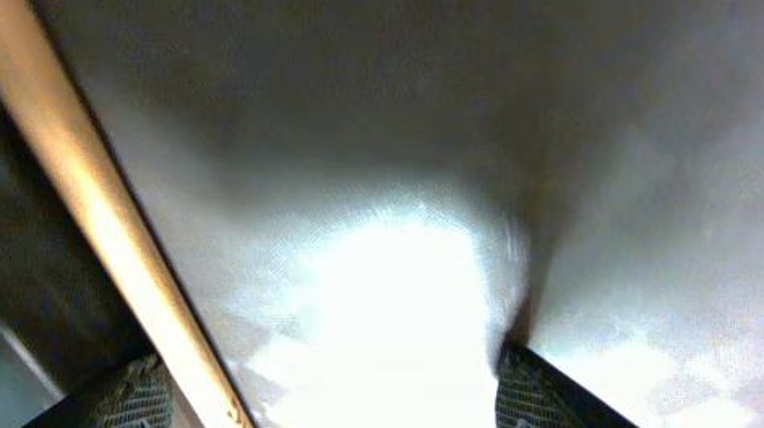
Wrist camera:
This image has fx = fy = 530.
Operator: side-to-side offset of the chopstick at (70, 164) from fingertips
Tell me briefly.
Robot: For the chopstick at (70, 164): 34 mm to the left.
Operator: Depth of the chopstick at (70, 164) from the viewer? Tell me briefly.
Robot: Depth: 73 mm.
Operator: Should the gripper go up or down in the onboard camera view so it's aimed squarely at the chopstick at (70, 164)? Tell me briefly.
Robot: Needs to go up.
